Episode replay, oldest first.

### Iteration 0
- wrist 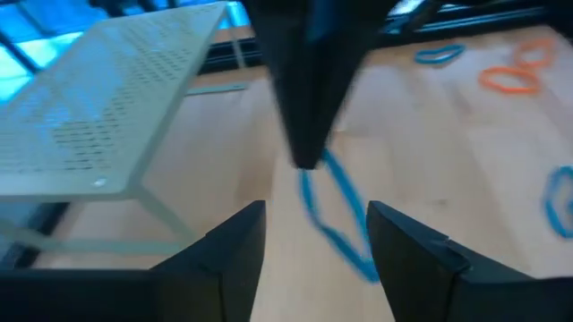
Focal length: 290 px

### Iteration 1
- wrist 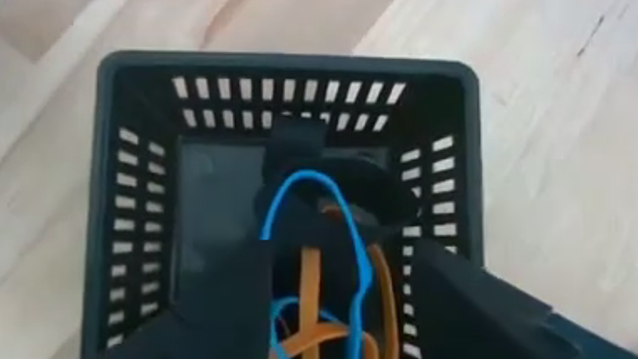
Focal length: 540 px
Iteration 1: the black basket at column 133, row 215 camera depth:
17 cm
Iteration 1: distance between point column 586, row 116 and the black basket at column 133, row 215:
18 cm
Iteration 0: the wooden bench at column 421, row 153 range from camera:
34 cm
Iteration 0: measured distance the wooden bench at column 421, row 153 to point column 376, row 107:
10 cm
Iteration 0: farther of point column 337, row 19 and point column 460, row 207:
Point column 460, row 207
